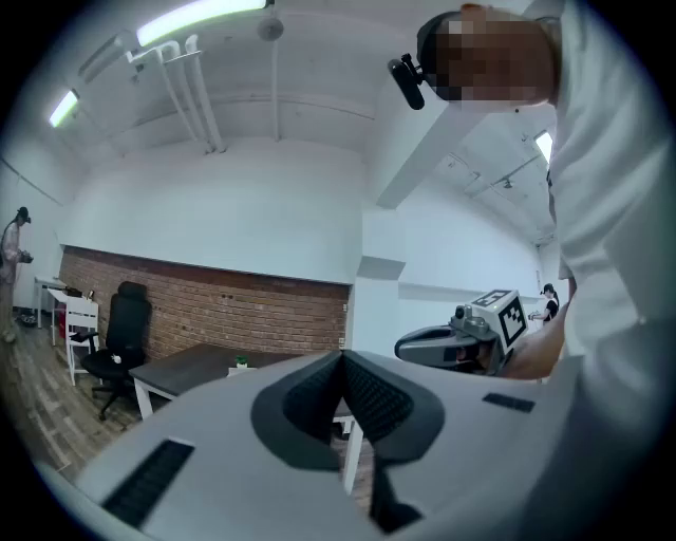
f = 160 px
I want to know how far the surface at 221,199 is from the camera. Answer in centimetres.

It's roughly 126.6 centimetres from the lens.

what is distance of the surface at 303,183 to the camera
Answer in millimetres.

The surface at 303,183 sits about 1474 millimetres away.

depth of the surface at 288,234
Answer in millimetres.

That's 1336 millimetres.

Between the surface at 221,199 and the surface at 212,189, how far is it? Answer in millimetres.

Best guess: 185 millimetres.

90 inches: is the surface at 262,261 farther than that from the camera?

Nope

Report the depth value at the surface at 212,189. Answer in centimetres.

Roughly 126.4 centimetres from the viewpoint.

